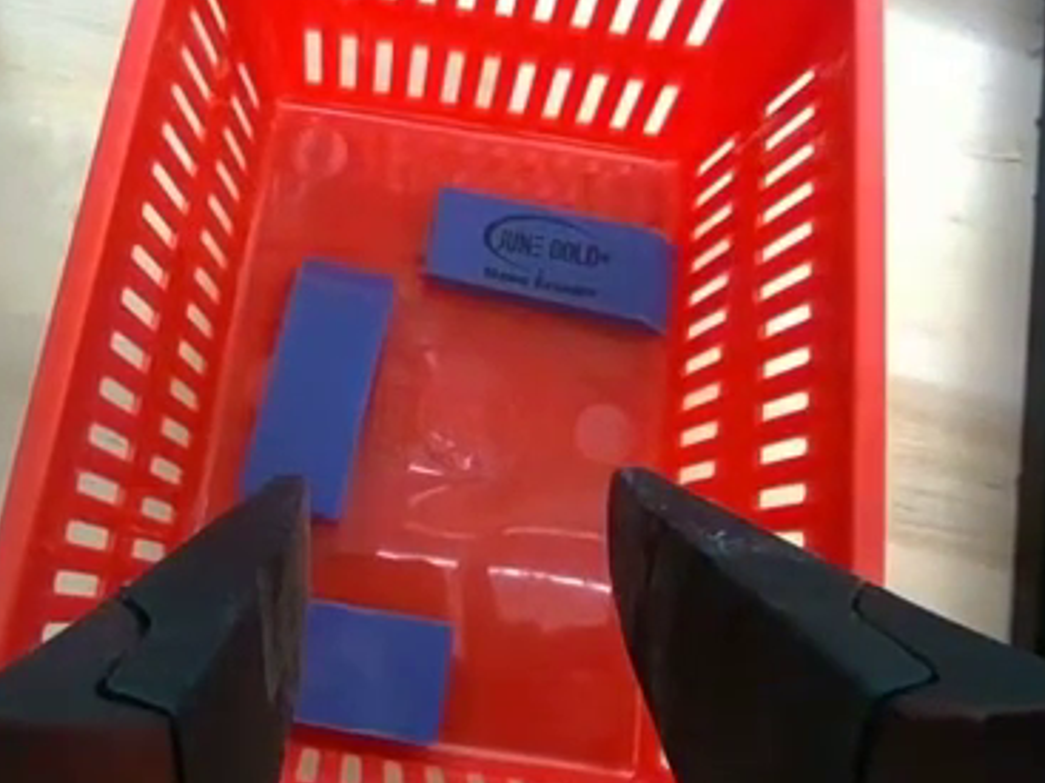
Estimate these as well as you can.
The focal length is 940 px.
Slicing the image top to bottom at a point between the small blue rectangular block near (377, 653) and the blue eraser block near (585, 266), would the small blue rectangular block near (377, 653) be in the right or left half?
left

A guess about which side of the small blue rectangular block near (377, 653) the blue eraser block near (585, 266) is on turned out correct. Which side was guessed, left or right?
right

Scanning the photo bottom row first and moving up, which gets encountered later, the blue eraser block near (585, 266) or the small blue rectangular block near (377, 653)?
the blue eraser block

